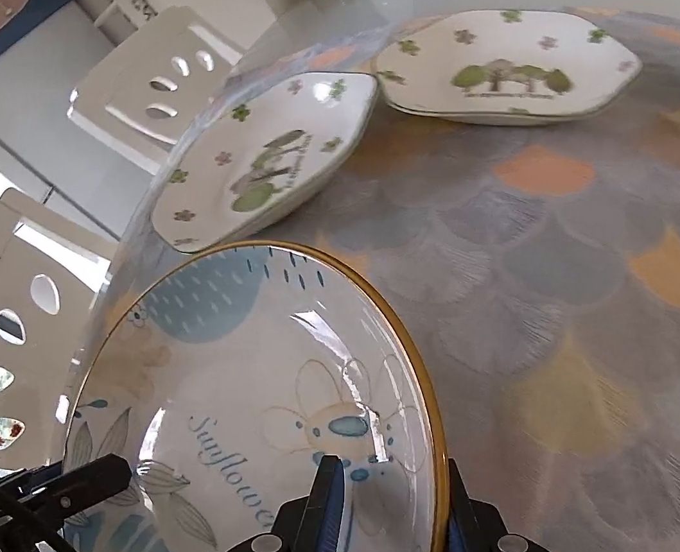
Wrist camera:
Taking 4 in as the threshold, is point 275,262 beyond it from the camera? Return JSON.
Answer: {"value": true}
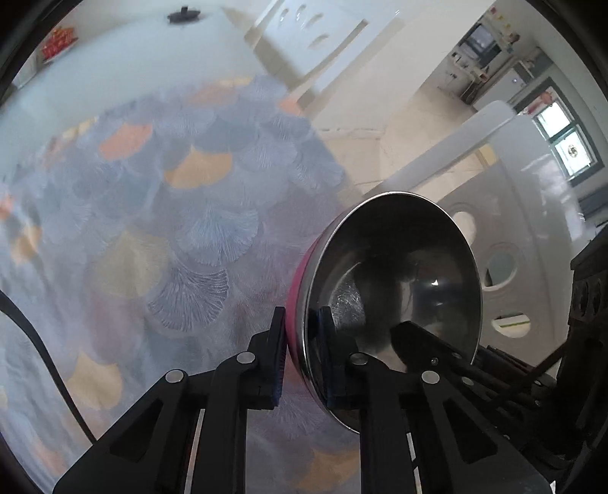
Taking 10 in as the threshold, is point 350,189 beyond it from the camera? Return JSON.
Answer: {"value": false}
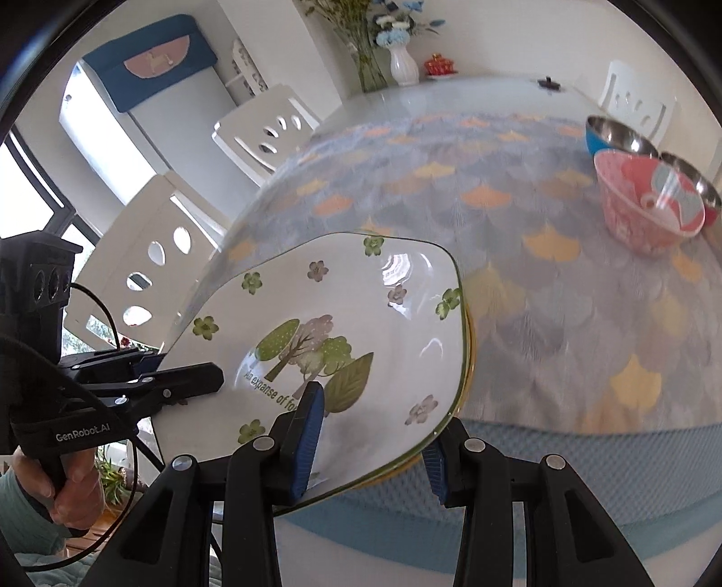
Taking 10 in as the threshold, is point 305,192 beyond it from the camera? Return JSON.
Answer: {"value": true}
